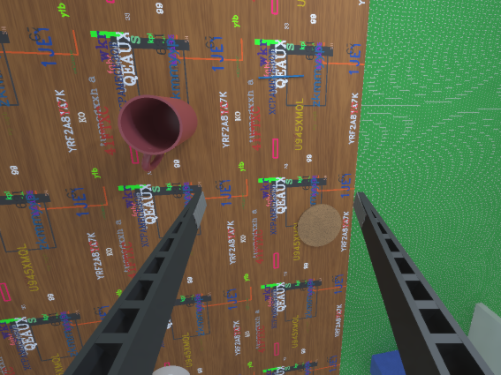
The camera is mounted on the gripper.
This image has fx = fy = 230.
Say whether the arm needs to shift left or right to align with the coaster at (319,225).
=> right
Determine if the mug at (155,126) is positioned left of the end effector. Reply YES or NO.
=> YES
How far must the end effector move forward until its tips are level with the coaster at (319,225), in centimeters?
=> 19.1 centimeters
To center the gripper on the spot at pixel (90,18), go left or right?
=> left
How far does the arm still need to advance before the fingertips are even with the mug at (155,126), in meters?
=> 0.222 meters
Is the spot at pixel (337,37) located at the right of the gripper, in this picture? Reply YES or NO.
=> YES
